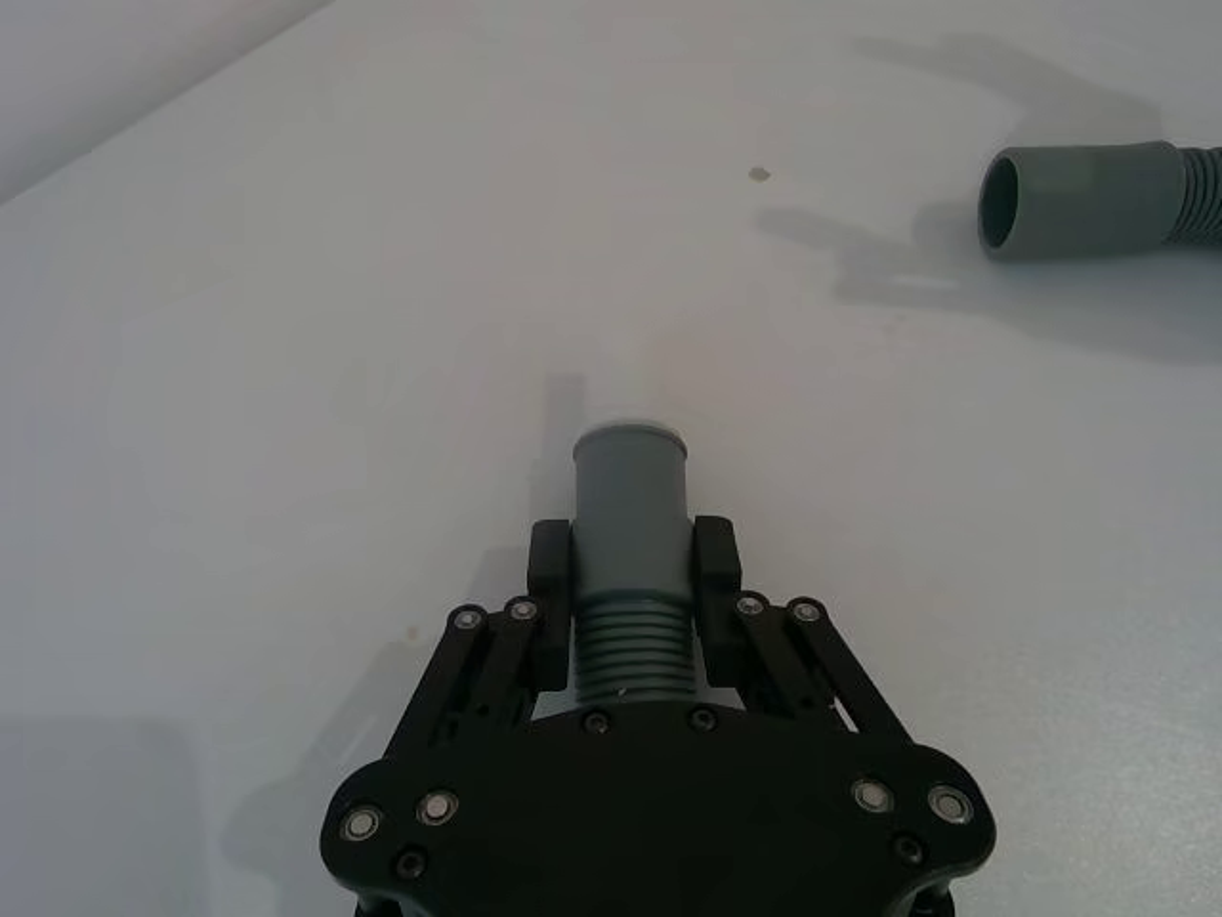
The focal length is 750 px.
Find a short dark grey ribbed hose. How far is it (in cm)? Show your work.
Position in the image: (631, 648)
Opposite edges: (575, 565), (689, 561)
Apparent size = √((689 - 575)² + (565 - 561)²) = 114 px
Real size ≈ 2.3 cm
Depth = focal length · real size / apparent size = 750 · 2.3 / 114 = 15.1 cm
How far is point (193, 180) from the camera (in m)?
0.210
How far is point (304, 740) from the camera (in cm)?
14.5
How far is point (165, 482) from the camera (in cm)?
16.5
